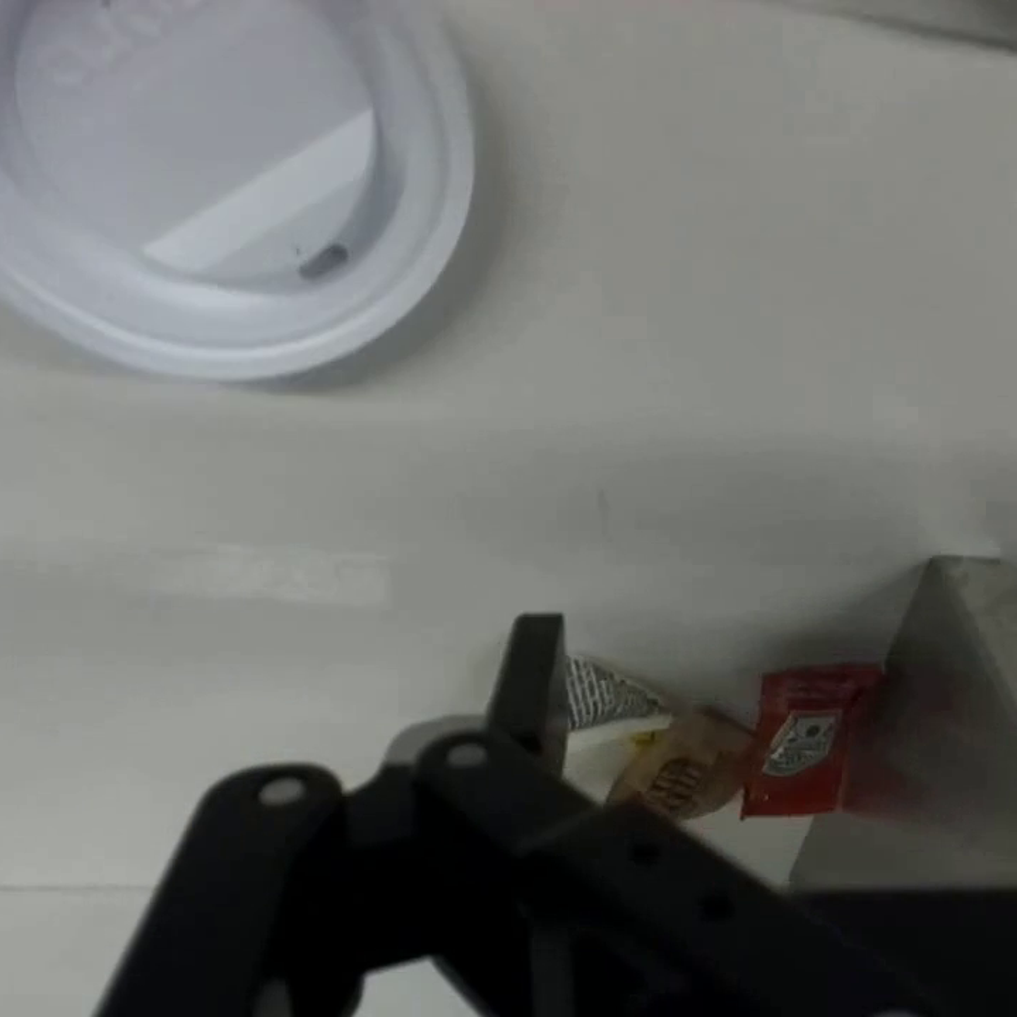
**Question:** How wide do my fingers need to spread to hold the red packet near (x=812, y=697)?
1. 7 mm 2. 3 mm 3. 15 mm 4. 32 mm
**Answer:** 4. 32 mm

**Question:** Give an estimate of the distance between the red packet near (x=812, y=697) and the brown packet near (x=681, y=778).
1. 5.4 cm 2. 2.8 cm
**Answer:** 1. 5.4 cm

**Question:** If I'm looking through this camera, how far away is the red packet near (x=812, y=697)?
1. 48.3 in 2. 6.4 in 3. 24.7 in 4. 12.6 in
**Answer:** 4. 12.6 in

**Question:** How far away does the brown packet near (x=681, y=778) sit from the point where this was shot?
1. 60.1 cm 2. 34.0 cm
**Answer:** 2. 34.0 cm

